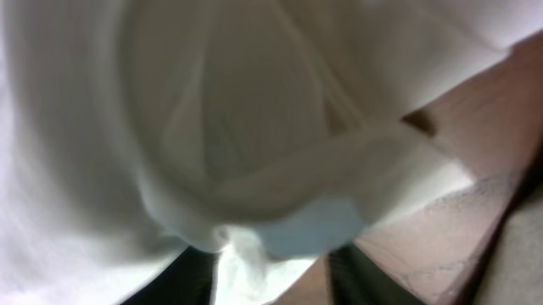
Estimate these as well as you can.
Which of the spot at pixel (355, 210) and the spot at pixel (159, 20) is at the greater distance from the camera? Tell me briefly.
The spot at pixel (355, 210), I'd say.
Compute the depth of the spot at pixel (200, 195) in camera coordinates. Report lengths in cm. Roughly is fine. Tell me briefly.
Around 9 cm.
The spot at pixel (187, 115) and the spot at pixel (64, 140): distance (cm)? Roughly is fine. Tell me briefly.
Roughly 4 cm in a straight line.
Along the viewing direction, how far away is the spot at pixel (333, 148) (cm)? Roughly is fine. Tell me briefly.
I'd estimate 8 cm.
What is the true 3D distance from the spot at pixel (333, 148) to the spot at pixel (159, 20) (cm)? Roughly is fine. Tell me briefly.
Straight line: 6 cm.
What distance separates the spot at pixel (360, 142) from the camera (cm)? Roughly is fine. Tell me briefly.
Around 8 cm.
